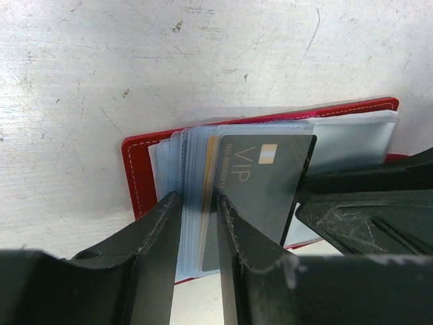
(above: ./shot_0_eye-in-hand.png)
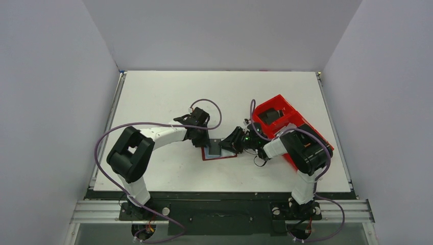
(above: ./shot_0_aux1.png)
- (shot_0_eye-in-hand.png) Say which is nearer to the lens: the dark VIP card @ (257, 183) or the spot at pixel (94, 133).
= spot at pixel (94, 133)
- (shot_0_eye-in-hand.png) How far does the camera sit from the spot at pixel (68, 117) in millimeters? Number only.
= 118
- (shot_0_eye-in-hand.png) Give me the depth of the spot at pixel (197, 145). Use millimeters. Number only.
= 140
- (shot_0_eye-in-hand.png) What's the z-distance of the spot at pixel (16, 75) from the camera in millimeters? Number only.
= 105
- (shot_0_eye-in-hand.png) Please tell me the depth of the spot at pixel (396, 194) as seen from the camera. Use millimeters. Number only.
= 140
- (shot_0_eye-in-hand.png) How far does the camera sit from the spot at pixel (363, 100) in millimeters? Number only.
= 170
